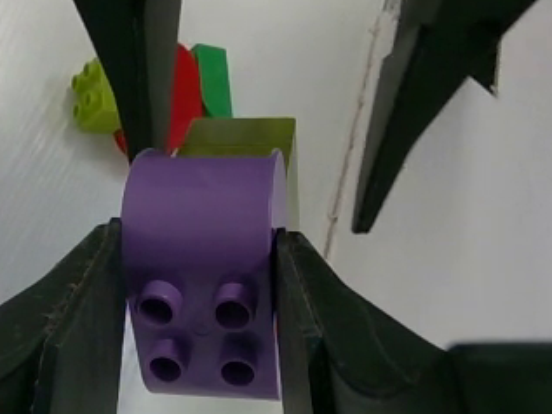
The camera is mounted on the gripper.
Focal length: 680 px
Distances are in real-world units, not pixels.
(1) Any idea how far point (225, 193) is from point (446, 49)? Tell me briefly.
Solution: 6.0 cm or so.
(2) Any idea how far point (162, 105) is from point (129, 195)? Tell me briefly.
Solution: 6.1 cm or so.
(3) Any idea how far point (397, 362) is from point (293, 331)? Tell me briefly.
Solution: 2.9 cm or so.
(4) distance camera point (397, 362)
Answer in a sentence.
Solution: I'd estimate 7.8 cm.
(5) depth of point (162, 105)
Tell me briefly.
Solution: 19.2 cm.
